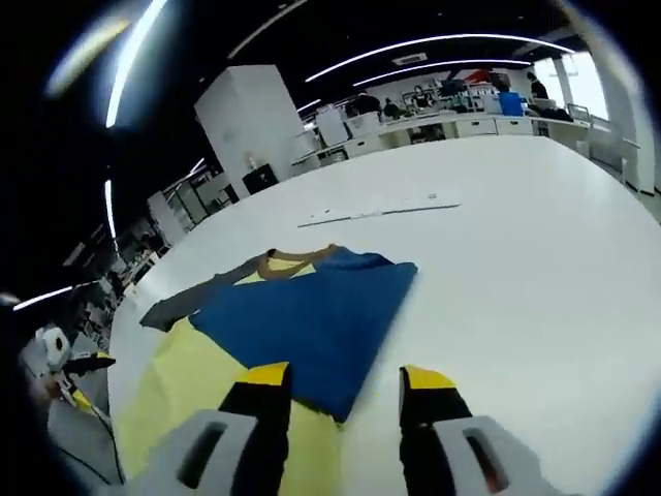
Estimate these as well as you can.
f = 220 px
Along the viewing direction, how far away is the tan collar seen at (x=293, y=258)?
309 millimeters
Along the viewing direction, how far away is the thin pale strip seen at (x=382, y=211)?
336 millimeters
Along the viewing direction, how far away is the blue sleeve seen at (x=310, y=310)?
203 millimeters
